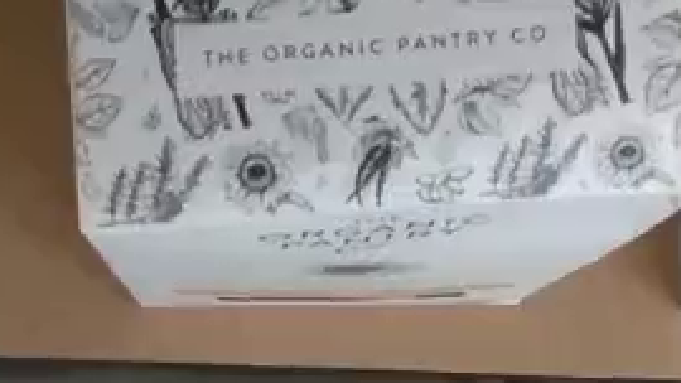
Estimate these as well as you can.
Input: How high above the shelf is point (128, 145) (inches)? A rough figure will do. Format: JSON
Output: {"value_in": 7}
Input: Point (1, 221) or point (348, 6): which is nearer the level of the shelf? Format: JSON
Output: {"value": "point (1, 221)"}
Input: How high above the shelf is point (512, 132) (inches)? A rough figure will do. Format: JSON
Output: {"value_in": 7}
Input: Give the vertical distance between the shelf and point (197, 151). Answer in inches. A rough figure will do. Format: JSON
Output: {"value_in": 7}
